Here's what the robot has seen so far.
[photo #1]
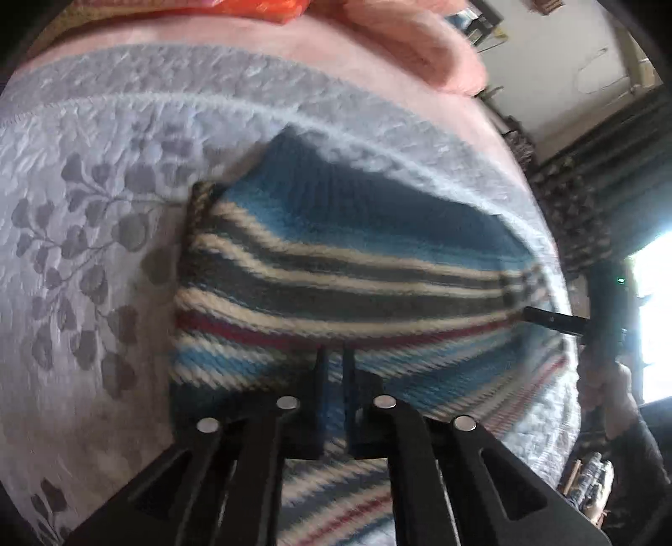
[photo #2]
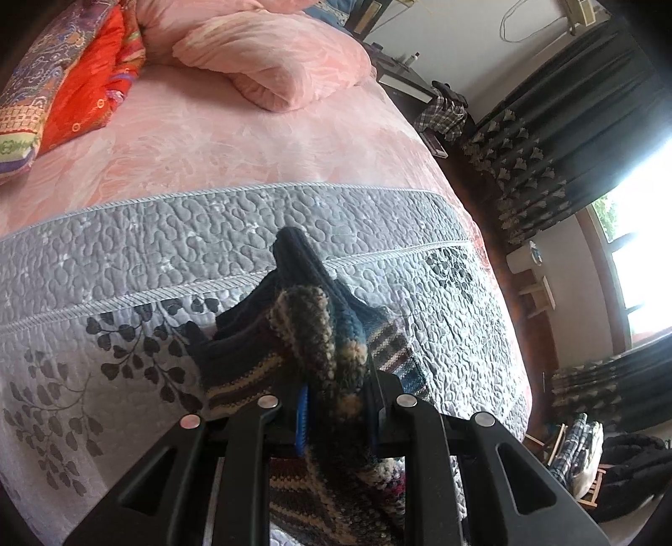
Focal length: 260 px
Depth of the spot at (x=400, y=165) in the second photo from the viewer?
It's roughly 62.8 cm from the lens.
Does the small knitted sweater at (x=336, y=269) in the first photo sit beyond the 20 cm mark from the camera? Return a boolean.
false
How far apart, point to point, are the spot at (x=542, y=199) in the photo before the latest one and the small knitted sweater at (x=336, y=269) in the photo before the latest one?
approx 283.8 cm
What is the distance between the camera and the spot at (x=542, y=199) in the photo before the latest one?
Estimated at 187.1 cm.
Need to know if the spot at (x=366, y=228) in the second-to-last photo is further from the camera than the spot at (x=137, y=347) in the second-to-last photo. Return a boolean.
true
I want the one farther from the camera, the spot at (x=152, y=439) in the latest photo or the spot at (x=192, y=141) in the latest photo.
It's the spot at (x=192, y=141) in the latest photo.
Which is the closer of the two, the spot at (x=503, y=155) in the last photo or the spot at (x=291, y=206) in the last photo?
Should be the spot at (x=291, y=206) in the last photo.
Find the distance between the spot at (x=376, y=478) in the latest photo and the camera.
That's 9.2 cm.
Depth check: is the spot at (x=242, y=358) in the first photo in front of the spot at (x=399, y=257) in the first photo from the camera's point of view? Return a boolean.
true
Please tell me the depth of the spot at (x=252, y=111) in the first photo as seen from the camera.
I'd say 19.2 cm.
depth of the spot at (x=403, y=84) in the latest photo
Roughly 114.3 cm from the viewpoint.
